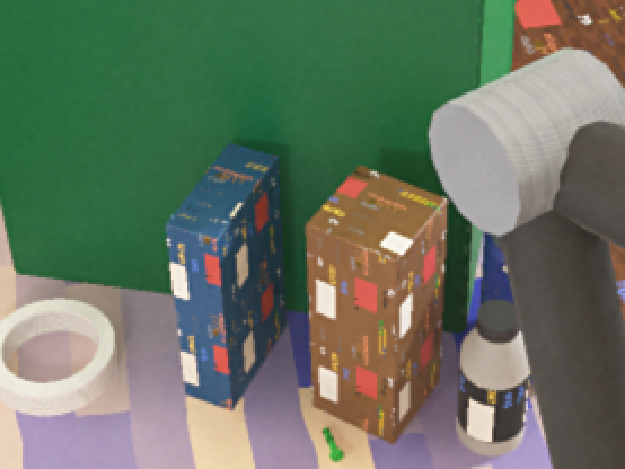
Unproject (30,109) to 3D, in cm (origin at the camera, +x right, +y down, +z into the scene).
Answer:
(-21.4, -9.5, 113.6)

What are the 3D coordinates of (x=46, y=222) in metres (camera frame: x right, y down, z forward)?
(-0.215, -0.010, 1.218)

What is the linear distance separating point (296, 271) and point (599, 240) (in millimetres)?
453

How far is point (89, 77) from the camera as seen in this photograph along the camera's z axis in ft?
3.62

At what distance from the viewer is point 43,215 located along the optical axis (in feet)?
3.98

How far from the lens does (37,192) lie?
3.925 feet

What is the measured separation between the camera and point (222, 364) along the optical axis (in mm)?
1121

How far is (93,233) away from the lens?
3.987 feet

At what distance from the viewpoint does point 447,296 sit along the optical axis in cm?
118.2

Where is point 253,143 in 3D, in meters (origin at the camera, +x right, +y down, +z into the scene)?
(-0.044, -0.068, 1.113)

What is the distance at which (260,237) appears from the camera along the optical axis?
110.7 cm

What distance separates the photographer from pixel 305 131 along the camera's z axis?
3.594 feet

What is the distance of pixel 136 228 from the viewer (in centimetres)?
120.1
